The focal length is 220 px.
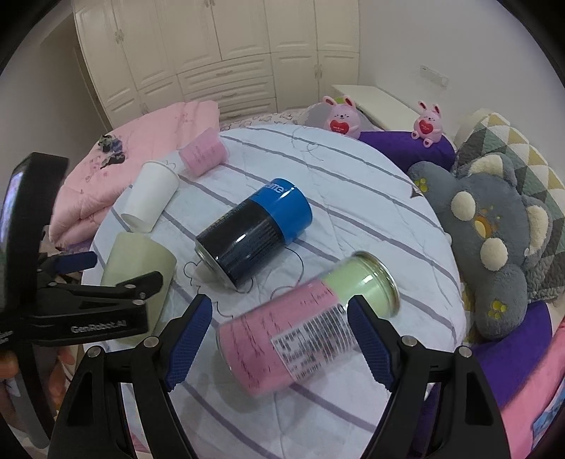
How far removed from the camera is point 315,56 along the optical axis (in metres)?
1.321

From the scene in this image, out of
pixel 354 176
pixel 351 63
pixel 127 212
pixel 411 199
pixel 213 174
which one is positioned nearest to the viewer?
pixel 127 212

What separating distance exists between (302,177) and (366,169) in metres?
0.102

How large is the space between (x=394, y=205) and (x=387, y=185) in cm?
4.1

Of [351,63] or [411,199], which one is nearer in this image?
[411,199]

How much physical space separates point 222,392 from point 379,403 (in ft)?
0.454

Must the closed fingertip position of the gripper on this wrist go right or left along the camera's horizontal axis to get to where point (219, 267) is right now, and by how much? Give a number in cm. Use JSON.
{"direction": "left", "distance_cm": 5.1}

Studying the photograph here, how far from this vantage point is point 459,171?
0.561 metres

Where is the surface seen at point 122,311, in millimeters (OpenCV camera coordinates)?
(-90, 40, 97)

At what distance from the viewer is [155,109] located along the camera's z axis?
1447 millimetres

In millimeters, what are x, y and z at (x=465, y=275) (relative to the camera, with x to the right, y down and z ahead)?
(583, 104, 490)

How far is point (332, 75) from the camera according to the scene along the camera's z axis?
1470 millimetres

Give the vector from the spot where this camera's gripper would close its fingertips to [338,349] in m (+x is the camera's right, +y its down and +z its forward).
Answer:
(0.039, 0.037, 0.003)

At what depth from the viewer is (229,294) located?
0.705 feet

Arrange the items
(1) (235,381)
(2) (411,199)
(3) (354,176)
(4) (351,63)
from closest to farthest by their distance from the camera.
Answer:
(1) (235,381)
(2) (411,199)
(3) (354,176)
(4) (351,63)

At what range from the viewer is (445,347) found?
0.154 metres

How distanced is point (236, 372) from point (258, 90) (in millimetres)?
1986

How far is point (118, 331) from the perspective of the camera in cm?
9.8

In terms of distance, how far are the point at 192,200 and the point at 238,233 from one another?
0.159 metres

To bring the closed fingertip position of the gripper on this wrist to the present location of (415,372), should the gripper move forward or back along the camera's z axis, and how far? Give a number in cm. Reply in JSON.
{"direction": "back", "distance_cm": 7.5}

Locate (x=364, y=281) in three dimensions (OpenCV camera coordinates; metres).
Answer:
(0.061, 0.028, 0.146)

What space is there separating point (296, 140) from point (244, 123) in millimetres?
1201

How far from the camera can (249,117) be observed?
1.734m

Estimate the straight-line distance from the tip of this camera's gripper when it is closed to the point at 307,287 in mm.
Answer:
33

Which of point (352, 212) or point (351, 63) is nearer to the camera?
point (352, 212)

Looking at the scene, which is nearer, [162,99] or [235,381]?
[235,381]

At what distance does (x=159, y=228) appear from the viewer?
0.915 feet
